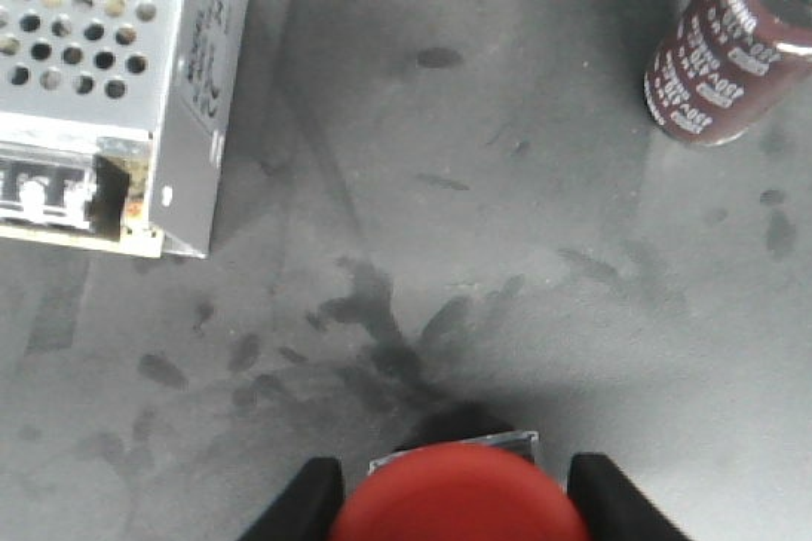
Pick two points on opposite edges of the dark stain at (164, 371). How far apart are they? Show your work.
True span: about 1.3 cm
Opposite edges: (140, 359), (188, 383)
Apparent span = sqrt((188 - 140)^2 + (383 - 359)^2) = 54 px
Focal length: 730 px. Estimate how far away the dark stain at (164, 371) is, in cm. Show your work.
Distance from the camera = focal length * true span / apparent span = 730 * 1.3 / 54 = 17.6 cm
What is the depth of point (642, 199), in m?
0.193
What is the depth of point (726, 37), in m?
0.147
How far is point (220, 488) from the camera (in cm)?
18.2
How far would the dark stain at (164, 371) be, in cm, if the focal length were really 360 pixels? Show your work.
Distance from the camera = focal length * true span / apparent span = 360 * 1.3 / 54 = 8.7 cm
